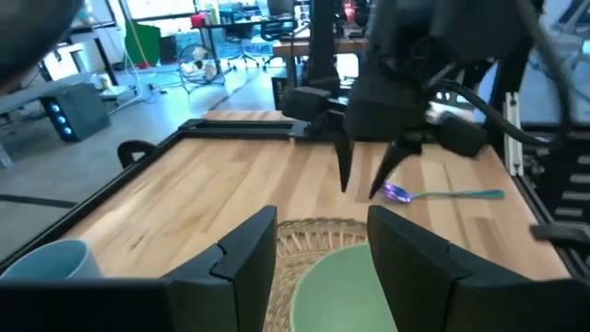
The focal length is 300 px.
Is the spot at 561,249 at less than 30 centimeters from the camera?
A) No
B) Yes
A
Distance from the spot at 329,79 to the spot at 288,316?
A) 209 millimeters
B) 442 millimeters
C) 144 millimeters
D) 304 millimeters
B
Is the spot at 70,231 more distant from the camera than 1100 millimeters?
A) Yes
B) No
B
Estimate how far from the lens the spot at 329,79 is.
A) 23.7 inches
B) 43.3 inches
A
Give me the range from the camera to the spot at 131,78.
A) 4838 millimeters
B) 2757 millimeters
A
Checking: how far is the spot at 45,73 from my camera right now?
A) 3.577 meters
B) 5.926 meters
A
